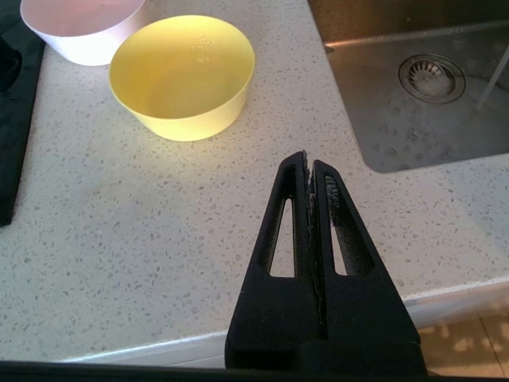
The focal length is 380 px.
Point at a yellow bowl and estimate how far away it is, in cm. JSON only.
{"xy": [184, 63], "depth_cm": 35.4}
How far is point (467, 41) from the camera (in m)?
0.713
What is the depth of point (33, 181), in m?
0.306
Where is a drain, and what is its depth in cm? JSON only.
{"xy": [430, 76], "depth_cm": 66.3}
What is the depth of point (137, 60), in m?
0.327
